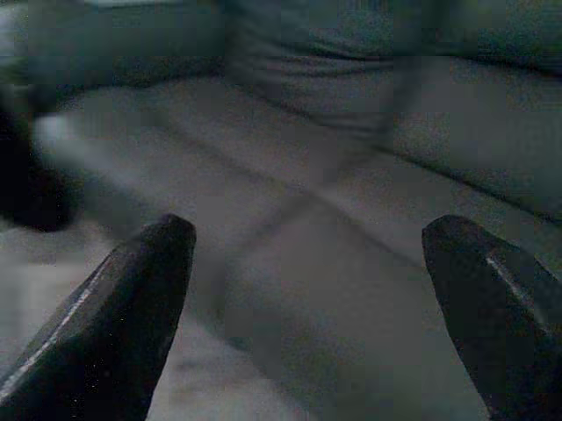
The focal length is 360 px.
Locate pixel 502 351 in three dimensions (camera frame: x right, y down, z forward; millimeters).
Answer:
(43, 28, 67)

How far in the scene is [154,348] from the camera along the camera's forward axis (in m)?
0.072

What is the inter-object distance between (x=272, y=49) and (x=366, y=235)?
54.9cm

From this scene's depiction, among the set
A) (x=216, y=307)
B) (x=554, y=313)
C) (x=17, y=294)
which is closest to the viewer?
(x=554, y=313)

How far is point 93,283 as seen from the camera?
64 millimetres

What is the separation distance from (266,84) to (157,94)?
25.6 centimetres

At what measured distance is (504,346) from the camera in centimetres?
6.7

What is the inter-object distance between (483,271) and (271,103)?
812 millimetres

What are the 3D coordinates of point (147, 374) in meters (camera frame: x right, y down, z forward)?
(-0.026, 0.033, 0.069)

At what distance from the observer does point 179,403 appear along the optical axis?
693mm

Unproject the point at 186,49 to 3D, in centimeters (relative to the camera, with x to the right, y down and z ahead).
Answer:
(-22.8, -38.4, 87.0)

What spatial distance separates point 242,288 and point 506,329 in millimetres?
438

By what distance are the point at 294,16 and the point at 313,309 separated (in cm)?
67.0

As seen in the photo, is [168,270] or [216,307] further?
[216,307]

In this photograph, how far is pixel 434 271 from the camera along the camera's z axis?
0.308 feet

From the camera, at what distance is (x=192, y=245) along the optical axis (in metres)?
0.100

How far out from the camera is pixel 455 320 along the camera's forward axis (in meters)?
0.084

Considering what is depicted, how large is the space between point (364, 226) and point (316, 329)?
0.571 ft

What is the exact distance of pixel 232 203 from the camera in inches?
21.00

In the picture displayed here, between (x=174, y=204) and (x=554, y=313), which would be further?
(x=174, y=204)

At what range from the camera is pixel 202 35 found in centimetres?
89.0

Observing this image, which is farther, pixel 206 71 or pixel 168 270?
pixel 206 71

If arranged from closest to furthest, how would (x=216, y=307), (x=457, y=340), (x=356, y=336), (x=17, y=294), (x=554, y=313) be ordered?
(x=554, y=313) → (x=457, y=340) → (x=356, y=336) → (x=216, y=307) → (x=17, y=294)
